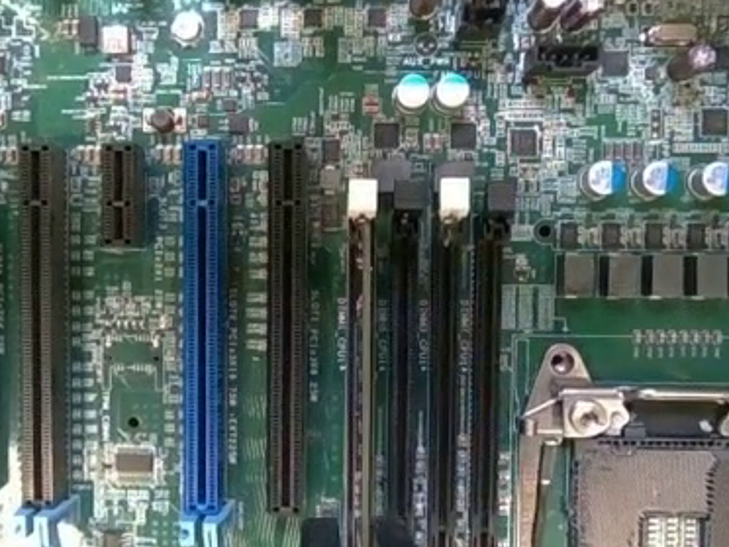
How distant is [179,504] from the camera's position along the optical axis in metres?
0.19

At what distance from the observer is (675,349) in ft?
0.64

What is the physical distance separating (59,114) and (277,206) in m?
0.06

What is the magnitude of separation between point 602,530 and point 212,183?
0.420ft

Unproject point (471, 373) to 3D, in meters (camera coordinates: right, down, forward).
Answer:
(0.026, 0.025, 0.192)

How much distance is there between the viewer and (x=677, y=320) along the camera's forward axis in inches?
7.68

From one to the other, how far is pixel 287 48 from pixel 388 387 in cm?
8.8

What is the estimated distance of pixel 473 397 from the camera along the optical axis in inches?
7.56

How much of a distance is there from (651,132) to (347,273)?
0.08 metres

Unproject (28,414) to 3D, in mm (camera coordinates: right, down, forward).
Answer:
(-83, 35, 183)

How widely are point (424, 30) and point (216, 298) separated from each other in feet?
0.27

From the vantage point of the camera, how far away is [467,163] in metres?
0.19

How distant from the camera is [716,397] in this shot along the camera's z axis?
0.628ft

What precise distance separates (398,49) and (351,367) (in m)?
0.08

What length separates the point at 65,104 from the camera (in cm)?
19.2

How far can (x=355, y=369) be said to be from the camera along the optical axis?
0.19m

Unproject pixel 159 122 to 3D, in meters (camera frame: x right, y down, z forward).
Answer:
(-0.051, -0.038, 0.190)

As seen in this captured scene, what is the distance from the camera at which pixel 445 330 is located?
0.627 feet
